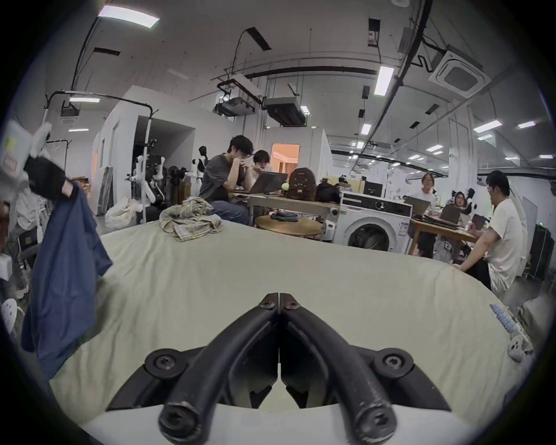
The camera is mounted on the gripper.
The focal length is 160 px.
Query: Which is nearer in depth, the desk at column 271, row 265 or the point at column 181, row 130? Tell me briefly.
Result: The nearer one is the desk at column 271, row 265.
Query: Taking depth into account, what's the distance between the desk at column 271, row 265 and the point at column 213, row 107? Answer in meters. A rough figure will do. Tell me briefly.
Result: Estimated: 6.4 m.
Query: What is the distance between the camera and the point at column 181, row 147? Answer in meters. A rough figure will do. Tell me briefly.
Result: About 4.2 m.
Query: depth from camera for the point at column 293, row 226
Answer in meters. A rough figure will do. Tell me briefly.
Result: Depth: 1.7 m.
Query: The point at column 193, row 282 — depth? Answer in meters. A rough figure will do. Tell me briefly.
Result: About 0.4 m from the camera.
